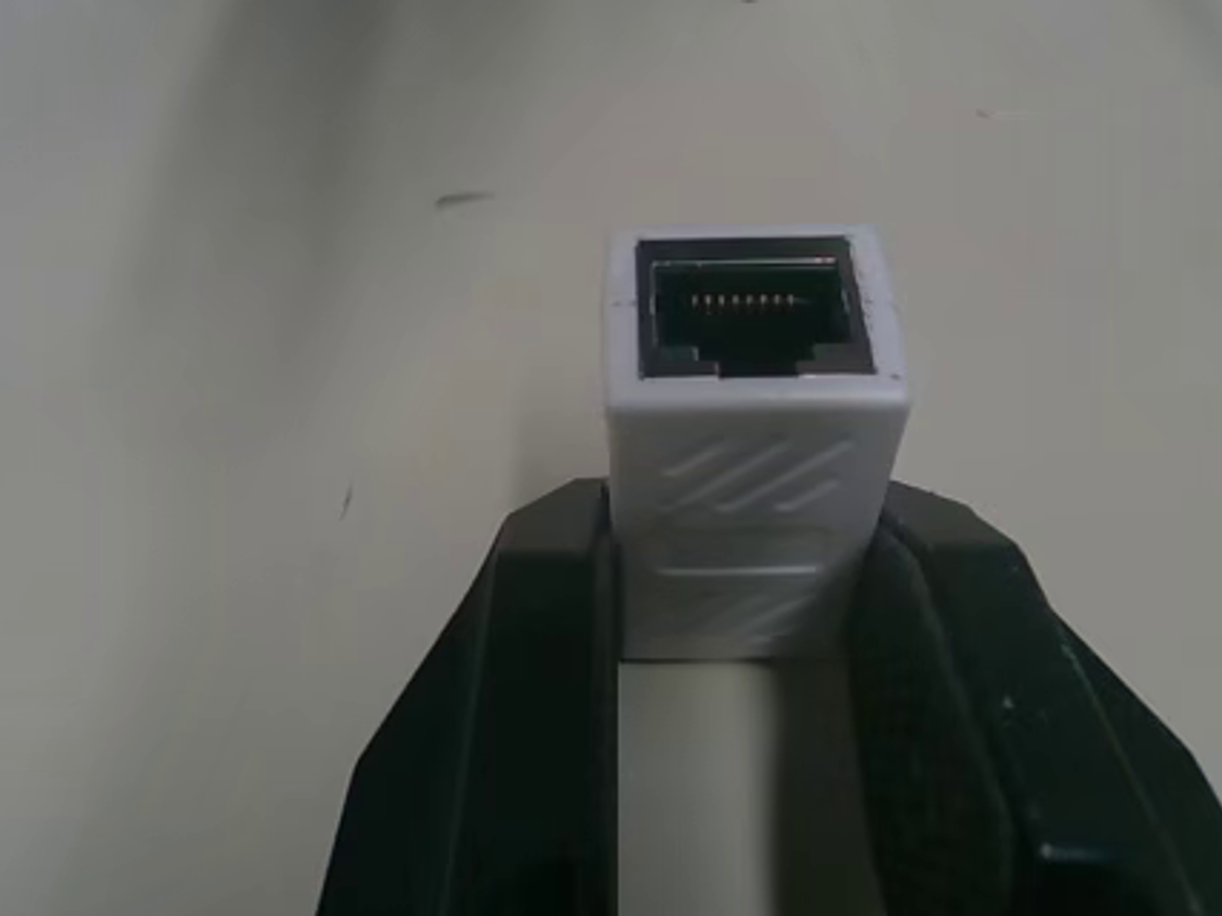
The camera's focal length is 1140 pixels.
Would you mind estimating how wide the white coupler @ (754, 473) is?
A: 8.8 cm
B: 2.0 cm
C: 0.9 cm
D: 4.2 cm
B: 2.0 cm
Where along the depth axis is the white coupler @ (754, 473), counting from the camera?
A: 3.6 cm
B: 8.0 cm
C: 5.4 cm
B: 8.0 cm
